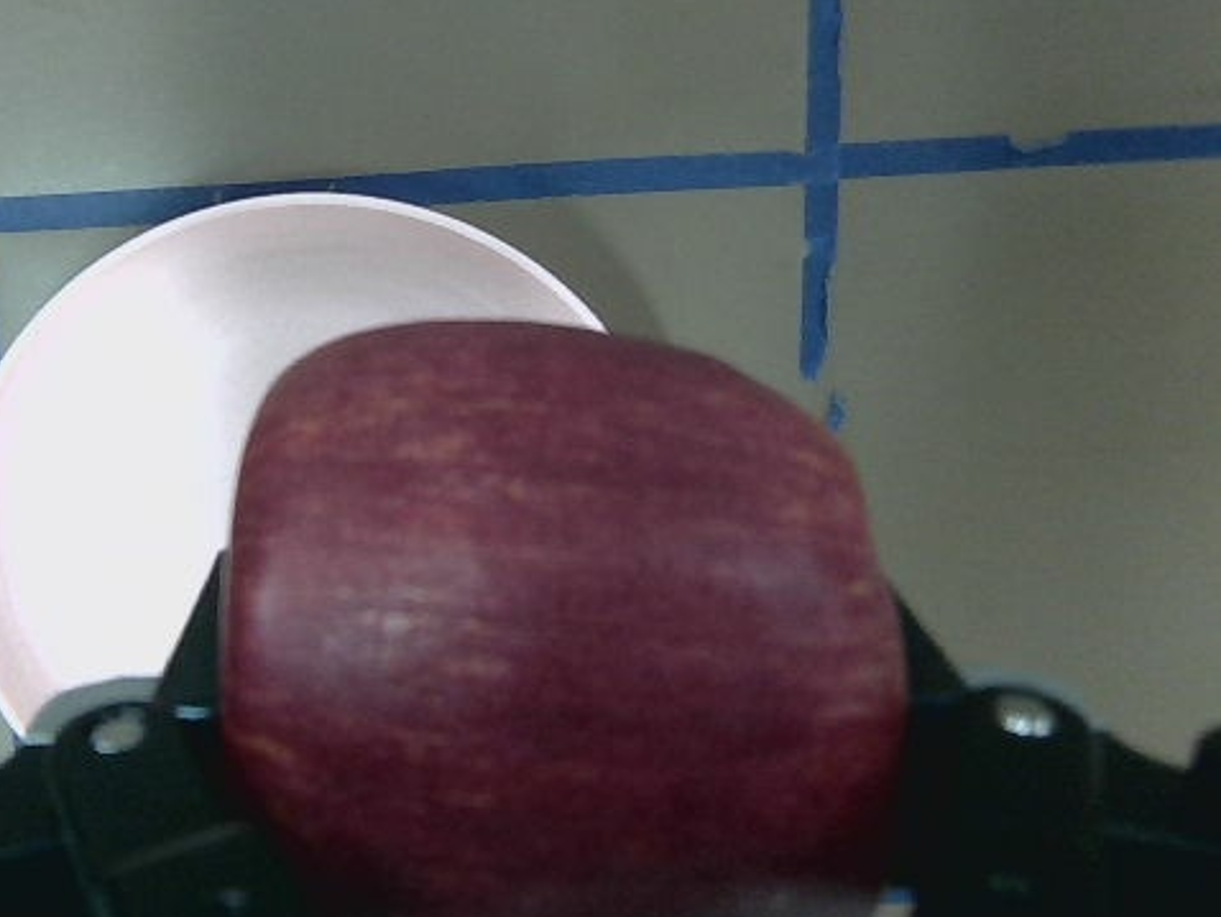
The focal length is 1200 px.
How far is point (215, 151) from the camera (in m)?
0.332
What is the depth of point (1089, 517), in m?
0.367
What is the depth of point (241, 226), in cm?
31.6
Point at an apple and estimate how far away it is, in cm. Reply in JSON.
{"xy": [563, 670], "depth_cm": 10.6}
